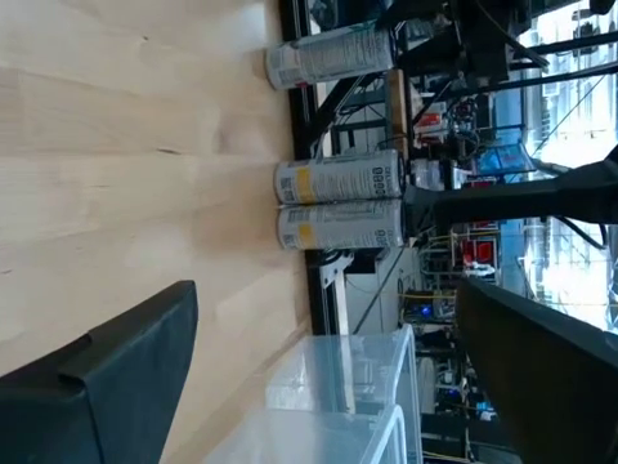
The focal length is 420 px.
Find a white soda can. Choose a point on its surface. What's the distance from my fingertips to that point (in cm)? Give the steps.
Where the fingertips would meet: pixel (319, 301), depth ≈ 10.9 cm
White soda can: pixel (349, 52), depth ≈ 48.5 cm
Ahead = object depth - fingertip depth = 48.5 - 10.9 = 37.6 cm
Right of the fingertips ≈ 7.1 cm
Down from the fingertips ≈ -22.4 cm
Straight-line distance = √(ahead² + right² + down²) = √(37.6² + 7.1² + (-22.4)²) = 44.3 cm
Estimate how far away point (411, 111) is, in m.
1.665
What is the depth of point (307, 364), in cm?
51.2
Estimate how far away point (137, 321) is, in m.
0.082
